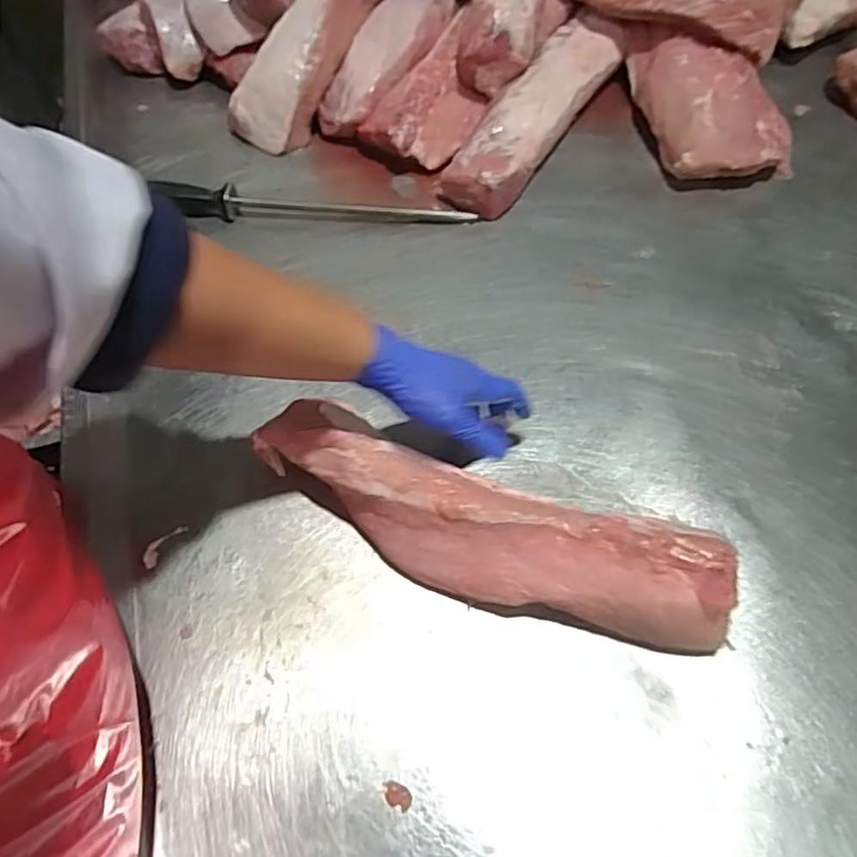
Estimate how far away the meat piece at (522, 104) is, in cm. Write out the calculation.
Edges: (606, 20), (462, 208)
Actual span ~ 31.3 cm
Span in the image = sqrt((606 - 462)**2 + (208 - 20)**2) = 237 px
Focal length ~ 640 px
Distance = focal length * actual span / span in the image = 640 * 31.3 / 237 = 84.5 cm
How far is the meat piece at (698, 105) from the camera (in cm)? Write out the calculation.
Edges: (634, 103), (775, 104)
Actual span ~ 18.4 cm
Span in the image = sqrt((775 - 634)**2 + (104 - 103)**2) = 141 px
Distance = focal length * actual span / span in the image = 640 * 18.4 / 141 = 83.5 cm
